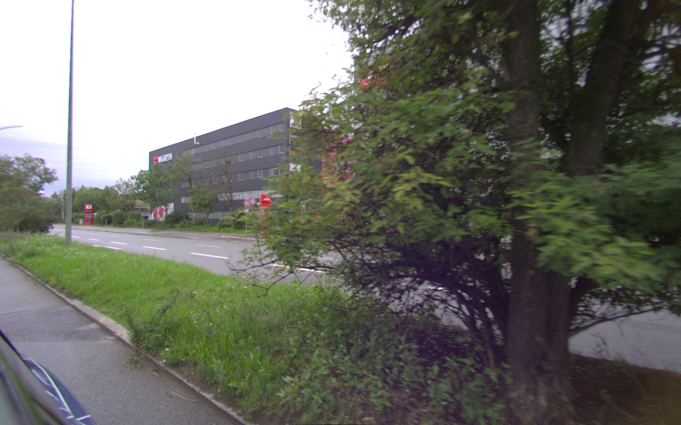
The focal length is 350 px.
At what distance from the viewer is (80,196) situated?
7652 cm

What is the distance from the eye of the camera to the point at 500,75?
176 centimetres

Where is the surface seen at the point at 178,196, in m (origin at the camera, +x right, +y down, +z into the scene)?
(-23.17, -2.09, 52.21)

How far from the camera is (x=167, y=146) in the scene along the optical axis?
55006 millimetres

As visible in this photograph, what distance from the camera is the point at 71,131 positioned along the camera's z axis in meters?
12.7

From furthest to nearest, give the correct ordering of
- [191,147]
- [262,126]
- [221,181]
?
1. [191,147]
2. [221,181]
3. [262,126]

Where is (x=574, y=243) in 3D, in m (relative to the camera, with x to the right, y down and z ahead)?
(1.07, 0.14, 1.58)

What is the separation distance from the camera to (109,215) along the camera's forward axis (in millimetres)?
64640

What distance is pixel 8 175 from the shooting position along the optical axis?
2225 cm

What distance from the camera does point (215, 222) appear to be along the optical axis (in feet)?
147

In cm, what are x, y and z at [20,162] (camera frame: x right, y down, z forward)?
(-2266, -339, 2546)

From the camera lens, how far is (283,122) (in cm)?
285

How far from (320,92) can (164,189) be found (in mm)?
49568

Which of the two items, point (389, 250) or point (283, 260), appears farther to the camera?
point (389, 250)

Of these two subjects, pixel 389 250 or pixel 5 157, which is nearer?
pixel 389 250

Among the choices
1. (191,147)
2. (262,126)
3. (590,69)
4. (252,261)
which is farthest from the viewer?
(191,147)

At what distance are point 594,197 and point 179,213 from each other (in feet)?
167

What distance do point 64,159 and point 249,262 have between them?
7.66 metres

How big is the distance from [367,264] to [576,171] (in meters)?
10.1

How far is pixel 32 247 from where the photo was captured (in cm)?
1102

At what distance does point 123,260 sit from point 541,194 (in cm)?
871

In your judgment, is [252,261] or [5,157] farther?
[5,157]

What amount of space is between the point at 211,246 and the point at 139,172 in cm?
3489
